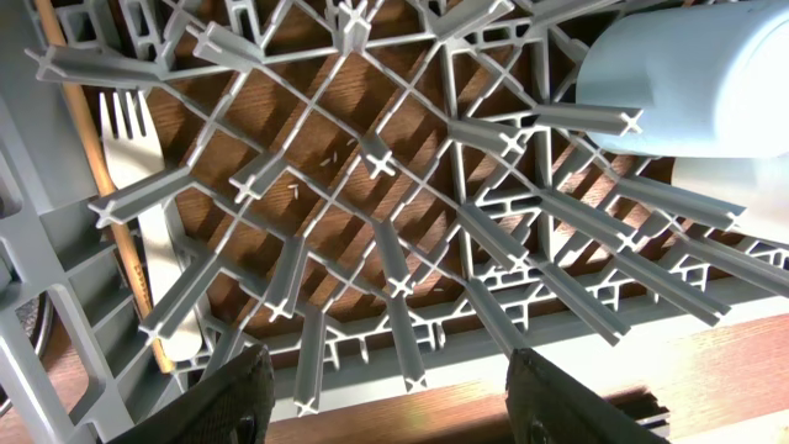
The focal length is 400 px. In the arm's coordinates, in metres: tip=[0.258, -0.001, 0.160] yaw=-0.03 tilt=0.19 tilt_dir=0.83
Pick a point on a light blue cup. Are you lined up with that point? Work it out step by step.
Light blue cup: at (690, 80)
Spot straight below the gripper: (359, 202)
Offset right in the picture ≈ 0.131 m
Offset up in the picture ≈ 0.070 m
Picture right, in the arm's axes = (cos(yaw), sin(yaw)) = (cos(-0.03), sin(-0.03)) = (1.000, -0.030)
Picture up, in the arm's axes = (-sin(yaw), cos(yaw)) = (0.030, 1.000)
Move = offset right × picture right + offset up × picture up = 0.131 × (1.000, -0.030) + 0.070 × (0.030, 1.000) = (0.133, 0.066) m
New position = tip + move = (0.258, -0.001) + (0.133, 0.066) = (0.391, 0.065) m
Length of the move = √(0.133² + 0.066²) = 0.148 m
Lined up (within 0.02 m)? 0.148 ≥ 0.02, so no
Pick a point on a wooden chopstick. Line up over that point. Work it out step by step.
Wooden chopstick: at (88, 137)
Spot straight below the gripper: (359, 202)
Offset right in the picture ≈ -0.139 m
Offset up in the picture ≈ 0.045 m
Picture right, in the arm's axes = (cos(yaw), sin(yaw)) = (cos(-0.03), sin(-0.03)) = (1.000, -0.030)
Picture up, in the arm's axes = (-sin(yaw), cos(yaw)) = (0.030, 1.000)
Move = offset right × picture right + offset up × picture up = -0.139 × (1.000, -0.030) + 0.045 × (0.030, 1.000) = (-0.138, 0.049) m
New position = tip + move = (0.258, -0.001) + (-0.138, 0.049) = (0.120, 0.048) m
Length of the move = √((-0.138)² + 0.049²) = 0.146 m
Lined up before moving (within 0.02 m)? 0.146 ≥ 0.02, so no
